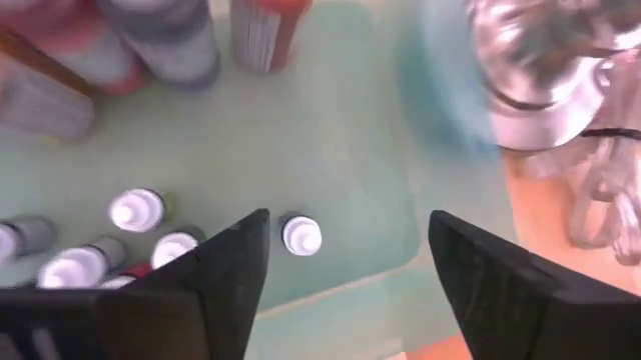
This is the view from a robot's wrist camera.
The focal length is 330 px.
**Question:** What's the camera depth reading for point 30,282? Roughly is fine.
**Answer:** It's roughly 6 in from the lens.

**Question:** What's the camera depth reading for point 151,175? Roughly is fine.
**Answer:** It's roughly 7 in from the lens.

**Question:** What's the camera depth reading for point 335,41? Roughly is fine.
**Answer:** It's roughly 8 in from the lens.

